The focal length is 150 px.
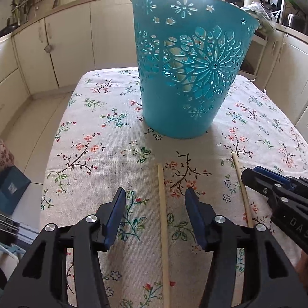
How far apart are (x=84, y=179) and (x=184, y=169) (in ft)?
0.347

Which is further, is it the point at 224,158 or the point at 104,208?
the point at 224,158

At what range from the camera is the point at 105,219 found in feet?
0.253

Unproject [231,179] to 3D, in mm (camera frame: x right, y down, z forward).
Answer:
(88, 29, 148)

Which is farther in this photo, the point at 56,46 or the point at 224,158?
the point at 56,46

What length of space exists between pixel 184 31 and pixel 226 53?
0.039 meters

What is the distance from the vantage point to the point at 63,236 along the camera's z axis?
2.44 inches

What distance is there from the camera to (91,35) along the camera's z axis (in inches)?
26.50

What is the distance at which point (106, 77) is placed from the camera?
272mm

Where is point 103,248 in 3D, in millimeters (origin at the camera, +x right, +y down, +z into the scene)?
(-26, 50, 62)

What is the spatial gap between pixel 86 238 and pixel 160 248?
2.73 inches

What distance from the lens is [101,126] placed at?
7.25 inches

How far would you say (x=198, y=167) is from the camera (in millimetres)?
157

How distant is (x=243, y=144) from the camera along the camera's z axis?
0.184 meters

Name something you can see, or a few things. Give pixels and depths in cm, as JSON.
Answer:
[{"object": "teal basket", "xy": [191, 70], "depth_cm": 10.6}]

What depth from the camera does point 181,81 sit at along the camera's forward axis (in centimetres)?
11.7

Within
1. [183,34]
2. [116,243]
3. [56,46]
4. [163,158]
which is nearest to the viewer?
[183,34]

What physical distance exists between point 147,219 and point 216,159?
0.351ft
